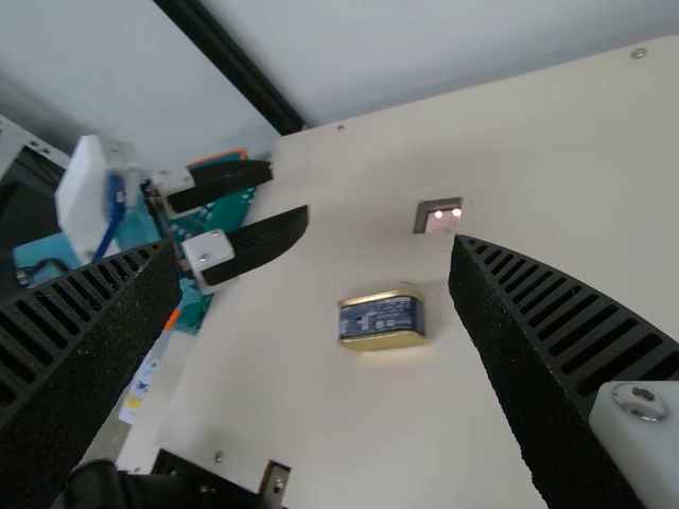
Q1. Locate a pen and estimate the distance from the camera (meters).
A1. No pen in this image

Q2. What's the as-the-crow-flies distance from the can at (x=382, y=321) to the spot at pixel (x=376, y=317)? Round it.
A2. About 0.01 m

